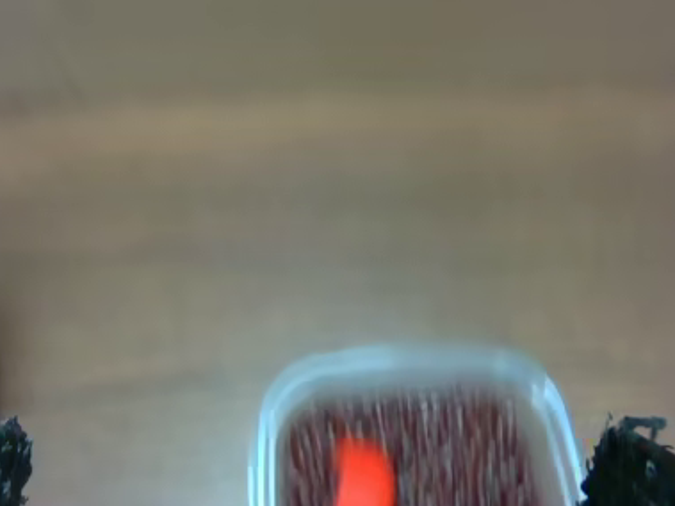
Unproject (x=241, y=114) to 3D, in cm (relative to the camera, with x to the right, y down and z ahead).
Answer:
(-8.7, -12.5, 51.8)

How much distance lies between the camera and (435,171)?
0.494 metres

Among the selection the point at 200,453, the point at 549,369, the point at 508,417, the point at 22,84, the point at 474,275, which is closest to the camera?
the point at 508,417

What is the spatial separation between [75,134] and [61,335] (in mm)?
206

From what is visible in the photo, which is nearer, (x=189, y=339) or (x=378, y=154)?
(x=189, y=339)

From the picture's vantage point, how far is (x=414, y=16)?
43.8 cm

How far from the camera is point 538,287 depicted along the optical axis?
0.433m

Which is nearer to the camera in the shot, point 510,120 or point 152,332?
point 152,332

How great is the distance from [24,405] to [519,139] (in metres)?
0.443

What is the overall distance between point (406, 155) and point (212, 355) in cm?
23.6

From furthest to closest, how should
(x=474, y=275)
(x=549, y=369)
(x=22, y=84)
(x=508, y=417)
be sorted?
(x=22, y=84)
(x=474, y=275)
(x=549, y=369)
(x=508, y=417)

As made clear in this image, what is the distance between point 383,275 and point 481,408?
0.450 ft

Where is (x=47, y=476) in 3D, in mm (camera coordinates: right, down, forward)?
(-186, 143, 363)

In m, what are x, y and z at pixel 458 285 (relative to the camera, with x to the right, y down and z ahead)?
(0.090, 0.024, 0.435)

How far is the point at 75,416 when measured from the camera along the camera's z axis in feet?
1.262

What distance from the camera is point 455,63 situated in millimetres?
478

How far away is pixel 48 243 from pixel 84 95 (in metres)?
0.134

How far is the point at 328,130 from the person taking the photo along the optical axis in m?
0.520

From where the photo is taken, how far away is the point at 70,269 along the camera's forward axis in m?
0.447

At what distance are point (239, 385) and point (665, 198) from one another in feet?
1.202

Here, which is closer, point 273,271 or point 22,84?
point 273,271

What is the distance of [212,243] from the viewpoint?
1.503 feet

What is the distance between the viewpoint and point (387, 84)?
0.494m
